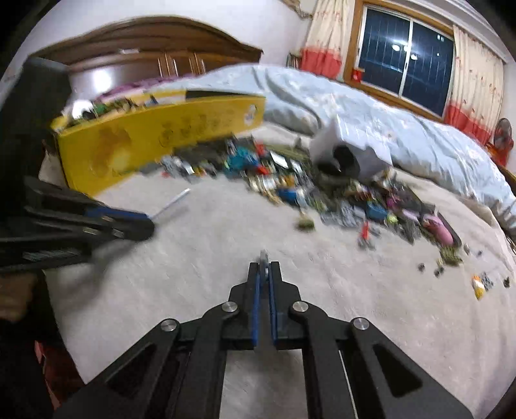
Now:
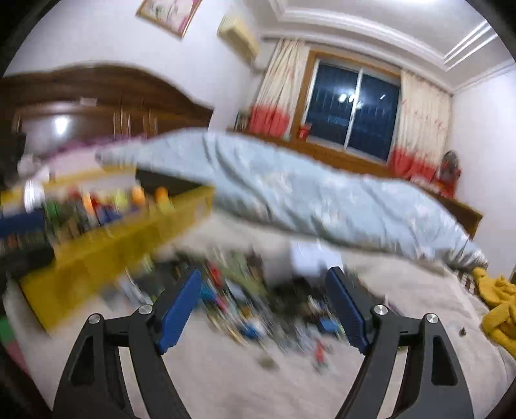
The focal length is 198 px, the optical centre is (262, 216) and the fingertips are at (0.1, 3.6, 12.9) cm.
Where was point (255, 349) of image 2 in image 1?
[294, 213]
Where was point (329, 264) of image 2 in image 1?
[378, 151]
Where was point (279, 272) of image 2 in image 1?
[323, 144]
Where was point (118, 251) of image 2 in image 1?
[164, 128]
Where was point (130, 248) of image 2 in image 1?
[176, 128]
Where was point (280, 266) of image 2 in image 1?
[325, 139]
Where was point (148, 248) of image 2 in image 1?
[195, 136]
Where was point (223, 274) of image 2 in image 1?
[267, 149]
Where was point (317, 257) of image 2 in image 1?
[365, 139]
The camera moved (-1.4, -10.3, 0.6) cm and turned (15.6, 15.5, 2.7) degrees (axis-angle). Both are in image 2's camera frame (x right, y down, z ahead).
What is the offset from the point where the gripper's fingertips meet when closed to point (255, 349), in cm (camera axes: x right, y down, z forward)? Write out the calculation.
Same point in image 1: (294, 213)
Lens distortion: too large to triangulate
Depth by eye ≈ 19.1 cm
Right of the camera ≈ -0.8 cm
Down from the camera ≈ 15.5 cm
From the fingertips = (right, down, depth) − fingertips = (-0.8, 15.5, 19.1) − (0.1, 3.6, 12.9) = (-0.9, 11.9, 6.2) cm
Between the fingers? no
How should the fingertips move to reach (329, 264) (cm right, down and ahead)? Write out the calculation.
Same point in image 1: (378, 151)
Lens distortion: too large to triangulate
Depth by eye ≈ 28.6 cm
Right of the camera ≈ 10.4 cm
Down from the camera ≈ 7.5 cm
From the fingertips = (right, down, depth) − fingertips = (10.4, 7.5, 28.6) − (0.1, 3.6, 12.9) = (10.3, 3.9, 15.7) cm
Between the fingers? no
